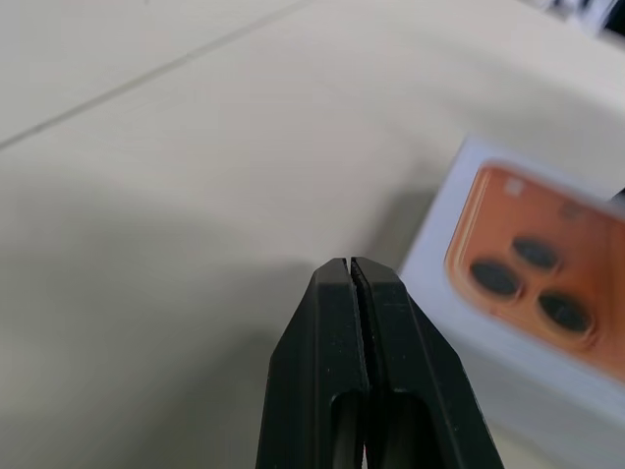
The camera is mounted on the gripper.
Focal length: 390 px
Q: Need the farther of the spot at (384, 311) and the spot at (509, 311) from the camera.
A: That would be the spot at (509, 311).
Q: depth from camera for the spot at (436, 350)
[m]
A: Around 0.063 m.
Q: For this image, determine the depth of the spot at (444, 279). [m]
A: The spot at (444, 279) sits about 0.100 m away.
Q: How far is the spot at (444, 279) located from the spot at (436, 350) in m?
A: Estimated: 0.040 m.
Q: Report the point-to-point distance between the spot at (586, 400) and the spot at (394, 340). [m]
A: It's about 0.054 m.
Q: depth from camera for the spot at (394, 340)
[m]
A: It's 0.064 m away.
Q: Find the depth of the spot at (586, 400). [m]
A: Around 0.084 m.
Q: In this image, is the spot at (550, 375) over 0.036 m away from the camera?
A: Yes.
